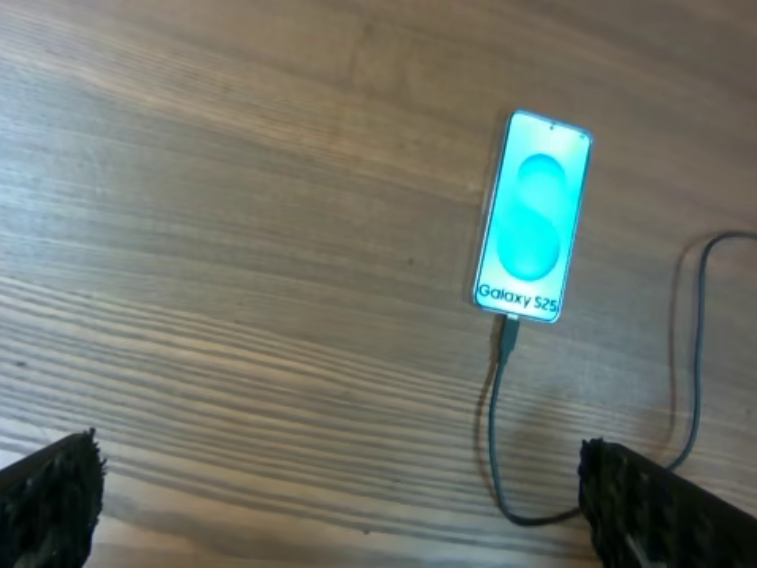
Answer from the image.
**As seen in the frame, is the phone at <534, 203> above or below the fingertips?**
The phone at <534, 203> appears above the fingertips in the frame.

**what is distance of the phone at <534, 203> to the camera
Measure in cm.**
About 37.6 cm.

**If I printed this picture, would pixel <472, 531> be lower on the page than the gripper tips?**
Yes.

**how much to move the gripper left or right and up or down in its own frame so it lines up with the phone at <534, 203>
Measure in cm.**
Shift 13.5 cm right and 4.0 cm down.

